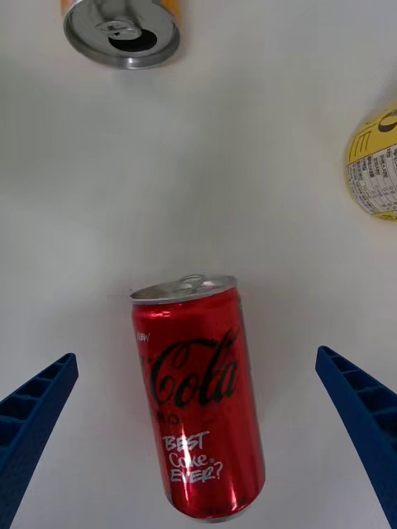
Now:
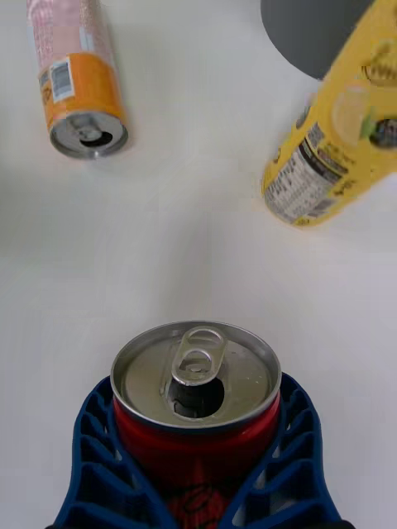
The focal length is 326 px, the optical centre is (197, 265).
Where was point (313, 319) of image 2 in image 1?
[360, 337]
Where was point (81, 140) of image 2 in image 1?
[110, 37]
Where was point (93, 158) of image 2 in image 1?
[125, 67]
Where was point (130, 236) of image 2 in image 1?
[159, 193]
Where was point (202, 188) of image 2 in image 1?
[266, 141]
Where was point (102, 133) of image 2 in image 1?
[143, 32]
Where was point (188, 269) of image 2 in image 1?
[226, 250]
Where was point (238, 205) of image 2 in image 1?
[309, 174]
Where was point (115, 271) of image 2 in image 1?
[133, 236]
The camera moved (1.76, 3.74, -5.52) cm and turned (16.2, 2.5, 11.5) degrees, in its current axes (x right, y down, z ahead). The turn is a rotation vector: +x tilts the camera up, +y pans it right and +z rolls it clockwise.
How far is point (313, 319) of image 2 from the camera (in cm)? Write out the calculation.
Match in image 1: (360, 337)
Lens distortion: small
With the camera's turn undone = (360, 337) rotated by (-16.2, -2.5, -11.5) degrees = (378, 402)
Parallax in y = 402 - 319 = 83 px
Pixels from centre = 402 - 265 = 137 px
Depth = (focal length · move down - pixels from centre · move ahead) / parallax = (326 · 3.74 - 137 · (-5.52)) / 83 = (1219.24 - (-756.24)) / 83 = 1975.48 / 83 = 23.8 cm
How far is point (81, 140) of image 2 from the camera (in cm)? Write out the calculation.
Match in image 1: (110, 37)
Lens distortion: small
With the camera's turn undone = (110, 37) rotated by (-16.2, -2.5, -11.5) degrees = (77, 171)
Parallax in y = 171 - 140 = 31 px
Pixels from centre = 171 - 265 = -94 px
Depth = (focal length · move down - pixels from centre · move ahead) / parallax = (326 · 3.74 - (-94) · (-5.52)) / 31 = (1219.24 - 518.88) / 31 = 700.36 / 31 = 22.6 cm
